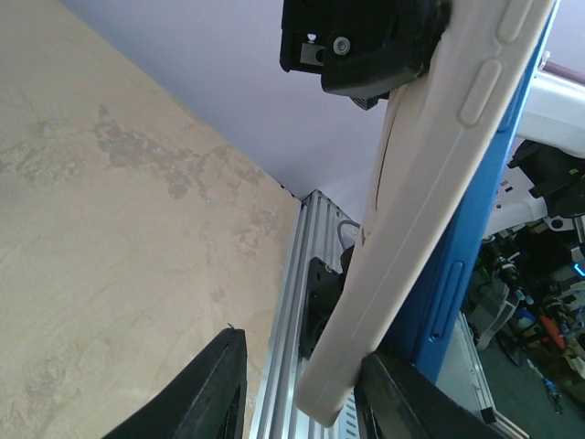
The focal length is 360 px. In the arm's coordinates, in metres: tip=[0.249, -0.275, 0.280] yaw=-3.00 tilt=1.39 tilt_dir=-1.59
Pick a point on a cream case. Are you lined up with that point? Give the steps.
Cream case: pixel (411, 229)
Spot straight below the gripper: (298, 347)
Offset right in the picture ≈ -0.007 m (measured parallel to the ground, though from here the point appears right of the landing spot)
Offset up in the picture ≈ 0.004 m
Picture right, in the arm's axes = (cos(yaw), sin(yaw)) = (cos(-3.00), sin(-3.00)) = (-0.990, -0.141)
Picture up, in the arm's axes = (-sin(yaw), cos(yaw)) = (0.141, -0.990)
Move = offset right × picture right + offset up × picture up = -0.007 × (-0.990, -0.141) + 0.004 × (0.141, -0.990) = (0.007, -0.003) m
Target = tip + move = (0.249, -0.275) + (0.007, -0.003) = (0.256, -0.278) m
Length of the move = √(0.007² + (-0.003)²) = 0.008 m
Lined up (within 0.02 m)? 0.008 < 0.02, so yes
